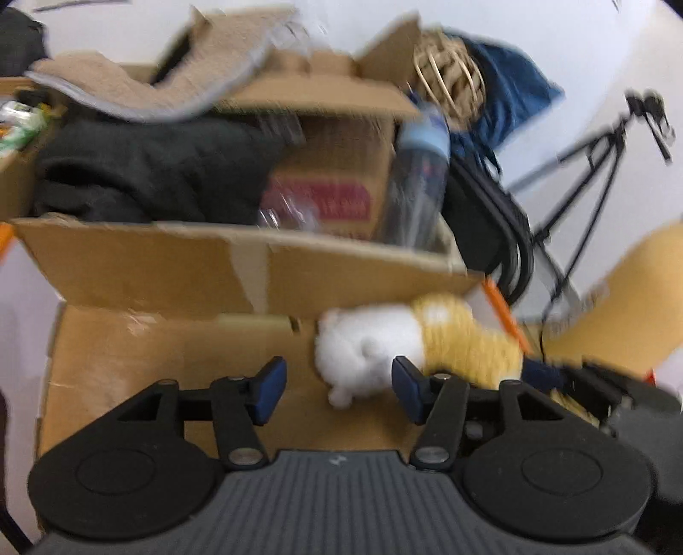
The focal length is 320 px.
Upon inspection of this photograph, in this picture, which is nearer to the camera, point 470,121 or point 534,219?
point 470,121

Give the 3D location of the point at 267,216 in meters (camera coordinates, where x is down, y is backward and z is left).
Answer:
(-0.067, -0.302, 0.071)

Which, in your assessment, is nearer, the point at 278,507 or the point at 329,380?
the point at 278,507

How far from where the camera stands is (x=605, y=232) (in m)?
1.437

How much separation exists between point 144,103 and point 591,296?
1.585ft

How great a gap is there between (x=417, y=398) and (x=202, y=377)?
0.126m

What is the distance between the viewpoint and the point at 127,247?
0.452 feet

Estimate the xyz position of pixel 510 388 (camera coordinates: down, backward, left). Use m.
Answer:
(0.033, -0.088, -0.055)

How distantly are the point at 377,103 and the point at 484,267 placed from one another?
20.2 centimetres

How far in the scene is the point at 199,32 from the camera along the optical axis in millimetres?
259

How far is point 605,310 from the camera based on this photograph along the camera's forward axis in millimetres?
261

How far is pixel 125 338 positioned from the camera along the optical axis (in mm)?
159

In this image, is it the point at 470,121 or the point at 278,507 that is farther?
the point at 470,121

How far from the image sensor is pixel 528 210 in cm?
110.1

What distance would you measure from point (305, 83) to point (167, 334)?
0.247m

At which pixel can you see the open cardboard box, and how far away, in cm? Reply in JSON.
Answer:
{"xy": [141, 264], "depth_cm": 14.8}

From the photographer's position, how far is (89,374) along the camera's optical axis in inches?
5.32

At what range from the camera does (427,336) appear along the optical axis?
192 mm
